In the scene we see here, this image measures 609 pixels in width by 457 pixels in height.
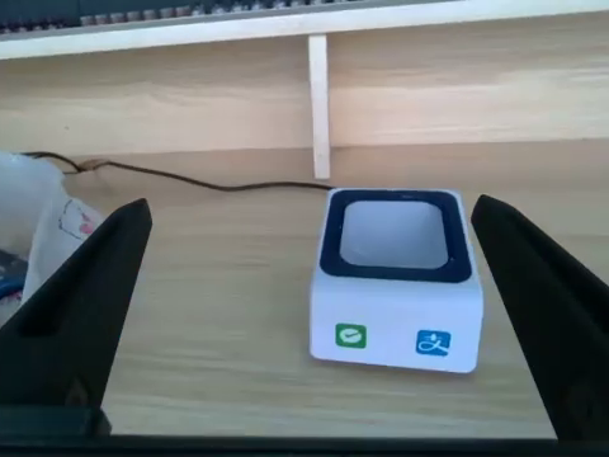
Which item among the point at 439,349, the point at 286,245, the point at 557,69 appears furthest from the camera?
the point at 557,69

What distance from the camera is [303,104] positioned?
0.497 m

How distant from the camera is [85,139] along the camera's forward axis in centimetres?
56.4

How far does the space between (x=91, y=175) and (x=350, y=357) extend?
438 mm

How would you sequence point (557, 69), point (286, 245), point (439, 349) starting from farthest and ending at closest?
point (557, 69) > point (286, 245) > point (439, 349)

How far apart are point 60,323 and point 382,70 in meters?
0.454

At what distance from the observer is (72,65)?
506mm

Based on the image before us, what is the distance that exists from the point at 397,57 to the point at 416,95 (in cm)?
5.0

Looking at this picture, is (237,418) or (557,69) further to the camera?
(557,69)

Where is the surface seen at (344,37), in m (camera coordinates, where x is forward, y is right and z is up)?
(0.447, 0.042, 0.207)

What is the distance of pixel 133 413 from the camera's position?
0.227 meters

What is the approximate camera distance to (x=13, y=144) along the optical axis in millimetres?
581

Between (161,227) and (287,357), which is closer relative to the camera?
(287,357)

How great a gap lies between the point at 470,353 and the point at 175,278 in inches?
8.68

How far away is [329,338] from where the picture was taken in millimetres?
219

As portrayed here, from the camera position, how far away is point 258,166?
49.4 centimetres

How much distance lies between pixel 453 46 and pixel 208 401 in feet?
1.377

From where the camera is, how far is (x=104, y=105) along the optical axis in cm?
53.3

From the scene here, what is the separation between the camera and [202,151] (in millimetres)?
548

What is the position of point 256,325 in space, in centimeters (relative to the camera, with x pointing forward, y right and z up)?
(27.9, -3.3, -6.6)

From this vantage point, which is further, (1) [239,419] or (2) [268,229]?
(2) [268,229]

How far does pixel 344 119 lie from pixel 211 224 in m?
0.219

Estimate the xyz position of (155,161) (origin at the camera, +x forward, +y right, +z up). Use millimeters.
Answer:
(532, -197, 87)
